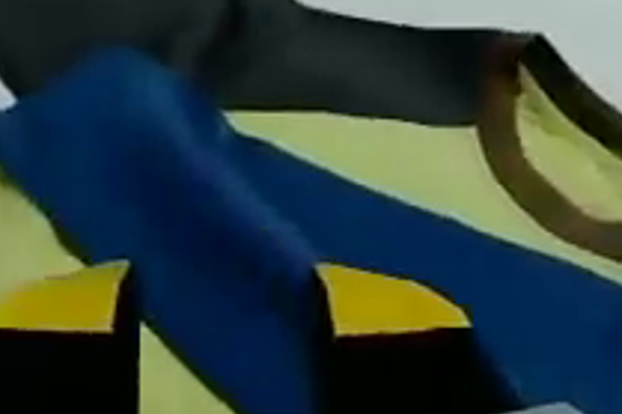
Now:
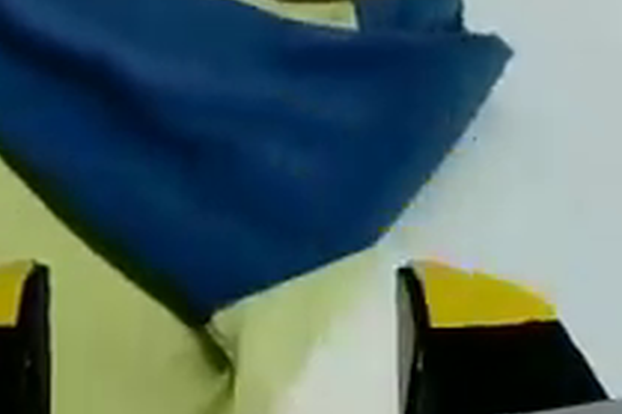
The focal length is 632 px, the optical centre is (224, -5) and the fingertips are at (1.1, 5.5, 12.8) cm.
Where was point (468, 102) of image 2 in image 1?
out of view
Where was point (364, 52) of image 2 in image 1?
out of view
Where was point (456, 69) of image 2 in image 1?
out of view
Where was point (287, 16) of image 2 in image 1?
[621, 283]
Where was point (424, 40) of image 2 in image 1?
out of view
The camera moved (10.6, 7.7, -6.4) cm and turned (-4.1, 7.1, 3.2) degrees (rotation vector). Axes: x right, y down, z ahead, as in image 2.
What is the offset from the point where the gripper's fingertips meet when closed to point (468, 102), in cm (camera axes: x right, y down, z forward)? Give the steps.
In image 1: out of view, so can't triangulate
Estimated depth ≈ 22.0 cm
Right of the camera ≈ 9.1 cm
Down from the camera ≈ 4.0 cm
Offset = (right, down, depth) - fingertips = (9.1, 4.0, 22.0) - (1.1, 5.5, 12.8) = (8.0, -1.5, 9.2) cm
Between the fingers? no
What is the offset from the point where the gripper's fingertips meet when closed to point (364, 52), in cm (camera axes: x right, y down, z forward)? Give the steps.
In image 1: out of view, so can't triangulate
Estimated depth ≈ 24.6 cm
Right of the camera ≈ 5.6 cm
Down from the camera ≈ 2.3 cm
Offset = (right, down, depth) - fingertips = (5.6, 2.3, 24.6) - (1.1, 5.5, 12.8) = (4.5, -3.2, 11.8) cm
Between the fingers? no
